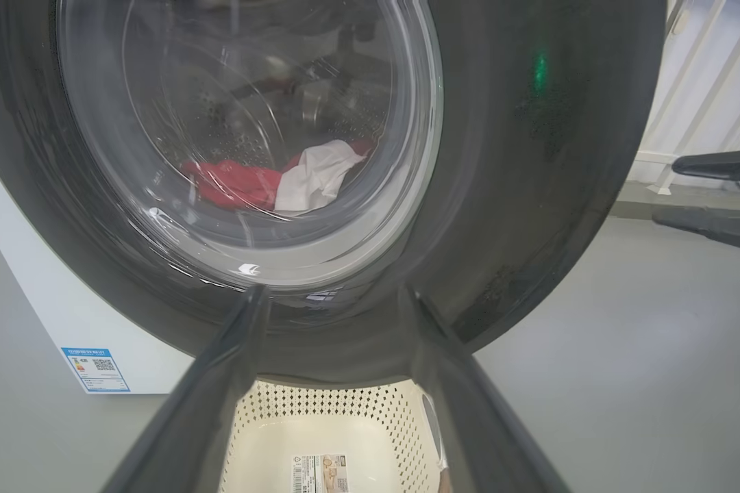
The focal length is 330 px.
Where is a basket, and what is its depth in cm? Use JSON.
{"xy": [365, 423], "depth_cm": 54.1}
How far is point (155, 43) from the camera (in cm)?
31.9
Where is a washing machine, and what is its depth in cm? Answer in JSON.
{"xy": [97, 98], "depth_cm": 29.9}
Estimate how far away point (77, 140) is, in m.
0.298
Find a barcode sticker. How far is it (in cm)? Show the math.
Pixel: (316, 473)
Edges: (292, 473), (346, 473)
Span in pixels = 346 − 292 = 54 px
True span ≈ 7.8 cm
Depth = focal length × true span ÷ span in pixels = 330 × 7.8 ÷ 54 = 47.7 cm
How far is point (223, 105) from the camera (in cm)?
38.2
